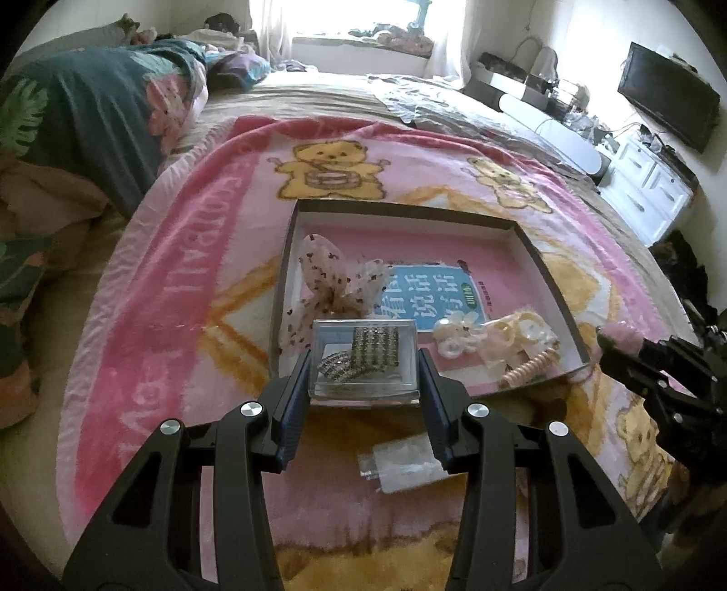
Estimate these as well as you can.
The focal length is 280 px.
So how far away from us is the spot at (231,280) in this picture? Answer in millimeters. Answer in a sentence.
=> The z-distance from the camera to the spot at (231,280) is 267 millimeters.
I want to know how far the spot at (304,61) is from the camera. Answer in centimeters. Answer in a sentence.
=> The distance from the camera to the spot at (304,61) is 185.9 centimeters.
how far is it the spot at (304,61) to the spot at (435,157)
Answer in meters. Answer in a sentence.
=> The actual distance between the spot at (304,61) and the spot at (435,157) is close to 2.326 meters.
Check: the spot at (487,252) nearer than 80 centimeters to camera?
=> Yep
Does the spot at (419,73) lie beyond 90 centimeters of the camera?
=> Yep
